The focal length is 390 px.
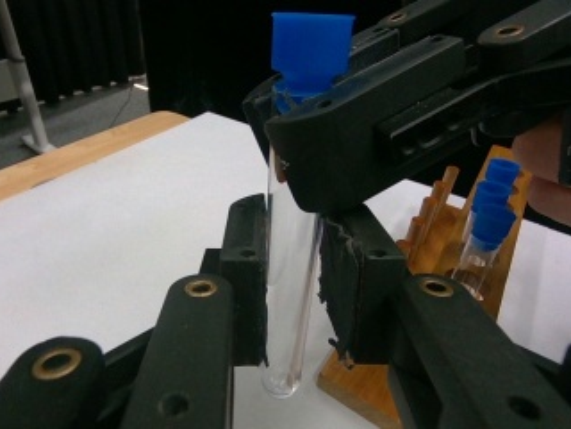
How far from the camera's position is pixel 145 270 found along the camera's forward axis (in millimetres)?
304

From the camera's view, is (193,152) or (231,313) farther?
(193,152)

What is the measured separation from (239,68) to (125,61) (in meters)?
1.47

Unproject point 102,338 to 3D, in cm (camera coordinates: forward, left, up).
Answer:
(25.0, 12.3, -8.3)

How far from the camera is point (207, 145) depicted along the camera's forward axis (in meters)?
0.49

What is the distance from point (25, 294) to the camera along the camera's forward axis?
10.70 inches

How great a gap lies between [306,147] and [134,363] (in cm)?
5.0

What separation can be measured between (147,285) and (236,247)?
0.24m

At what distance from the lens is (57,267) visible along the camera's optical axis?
0.30 meters

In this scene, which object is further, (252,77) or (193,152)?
(252,77)

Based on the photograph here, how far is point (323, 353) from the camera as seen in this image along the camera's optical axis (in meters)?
0.26

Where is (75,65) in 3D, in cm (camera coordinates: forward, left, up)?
(206.2, 116.7, 83.1)

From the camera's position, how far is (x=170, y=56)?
133.4 cm

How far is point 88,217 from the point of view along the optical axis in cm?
35.1

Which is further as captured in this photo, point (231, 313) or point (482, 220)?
point (482, 220)

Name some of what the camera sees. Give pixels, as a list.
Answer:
- glass (291,269)

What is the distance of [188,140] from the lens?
0.50 meters

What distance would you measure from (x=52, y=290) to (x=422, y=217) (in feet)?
0.91
